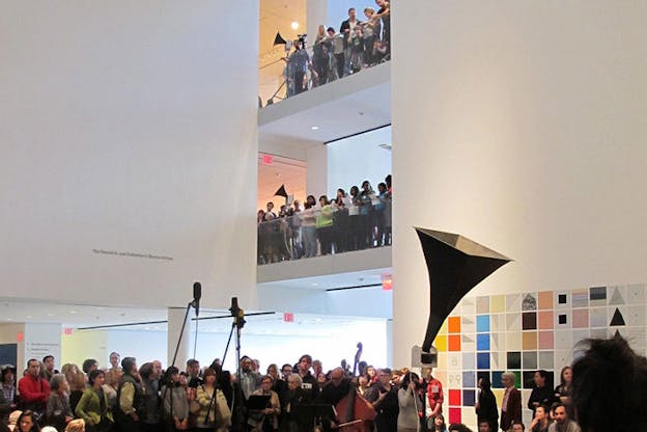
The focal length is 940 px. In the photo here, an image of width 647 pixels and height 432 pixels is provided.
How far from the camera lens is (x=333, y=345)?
30656 mm

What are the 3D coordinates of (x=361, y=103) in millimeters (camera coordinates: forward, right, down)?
(17016, 687, -2041)

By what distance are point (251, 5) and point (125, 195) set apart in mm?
4750

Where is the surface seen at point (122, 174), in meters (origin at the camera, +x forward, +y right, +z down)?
(16.45, -3.52, -0.72)

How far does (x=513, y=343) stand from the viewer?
928 centimetres

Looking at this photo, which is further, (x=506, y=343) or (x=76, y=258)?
(x=76, y=258)

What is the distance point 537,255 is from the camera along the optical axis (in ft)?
29.8

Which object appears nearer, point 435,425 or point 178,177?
point 435,425

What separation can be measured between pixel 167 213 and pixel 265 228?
6.80 feet

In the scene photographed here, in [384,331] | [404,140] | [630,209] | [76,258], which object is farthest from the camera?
[384,331]

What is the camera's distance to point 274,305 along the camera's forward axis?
1873 cm

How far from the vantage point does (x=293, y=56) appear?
17625 millimetres

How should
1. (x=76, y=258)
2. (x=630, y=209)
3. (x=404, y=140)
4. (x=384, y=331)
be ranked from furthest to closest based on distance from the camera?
(x=384, y=331)
(x=76, y=258)
(x=404, y=140)
(x=630, y=209)

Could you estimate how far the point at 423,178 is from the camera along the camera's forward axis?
10.3 meters

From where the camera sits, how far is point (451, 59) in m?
10.2

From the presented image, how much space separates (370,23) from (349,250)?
3874 mm

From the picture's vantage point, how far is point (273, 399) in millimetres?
11867

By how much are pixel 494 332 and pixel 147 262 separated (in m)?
8.66

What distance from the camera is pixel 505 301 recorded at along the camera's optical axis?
30.7 ft

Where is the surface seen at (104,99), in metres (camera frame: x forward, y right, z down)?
(16.27, -3.80, -2.02)

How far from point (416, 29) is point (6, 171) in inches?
304

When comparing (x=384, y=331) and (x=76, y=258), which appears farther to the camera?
(x=384, y=331)

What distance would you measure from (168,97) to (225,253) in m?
3.09
